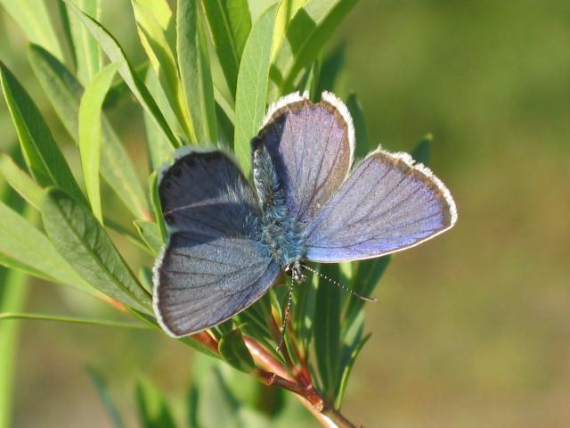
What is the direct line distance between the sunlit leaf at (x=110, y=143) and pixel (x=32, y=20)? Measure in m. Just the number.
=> 0.013
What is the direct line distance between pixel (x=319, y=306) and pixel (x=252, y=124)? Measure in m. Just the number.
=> 0.021
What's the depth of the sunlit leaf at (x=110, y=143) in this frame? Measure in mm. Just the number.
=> 111
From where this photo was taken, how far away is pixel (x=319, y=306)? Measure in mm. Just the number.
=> 110
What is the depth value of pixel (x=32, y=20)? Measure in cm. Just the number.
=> 10.7
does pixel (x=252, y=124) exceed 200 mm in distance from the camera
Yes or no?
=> no
